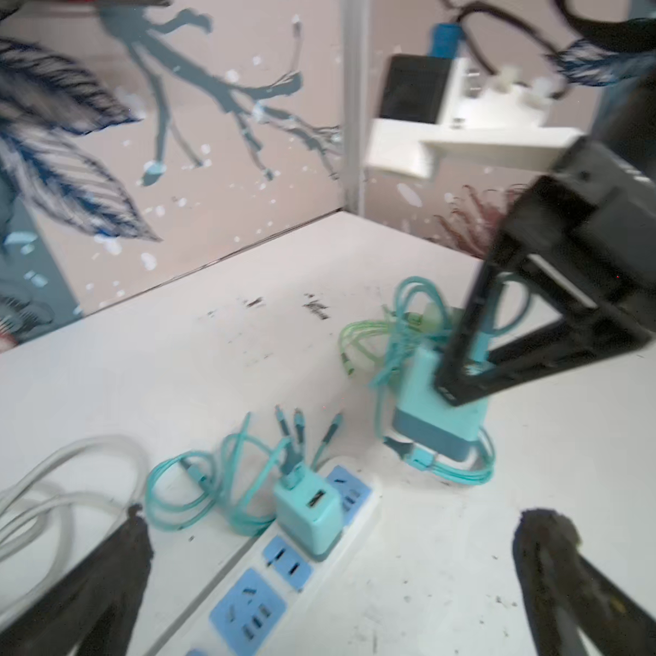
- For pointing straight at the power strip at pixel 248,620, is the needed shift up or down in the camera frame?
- down
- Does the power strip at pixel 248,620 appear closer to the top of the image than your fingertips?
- no
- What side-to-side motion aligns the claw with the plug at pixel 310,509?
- left 0.9 cm
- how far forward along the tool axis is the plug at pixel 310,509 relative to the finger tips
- roughly 8.7 cm
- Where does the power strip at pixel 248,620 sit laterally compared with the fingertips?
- left 4.5 cm
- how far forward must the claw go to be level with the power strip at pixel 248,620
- roughly 5.7 cm
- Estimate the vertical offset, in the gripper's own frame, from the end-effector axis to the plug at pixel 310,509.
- down 10.3 cm
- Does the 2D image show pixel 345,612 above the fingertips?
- no
